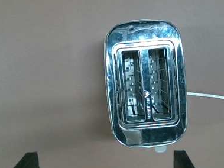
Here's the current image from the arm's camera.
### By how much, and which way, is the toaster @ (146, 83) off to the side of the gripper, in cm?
6.2 to the right

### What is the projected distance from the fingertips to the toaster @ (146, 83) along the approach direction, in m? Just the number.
0.279

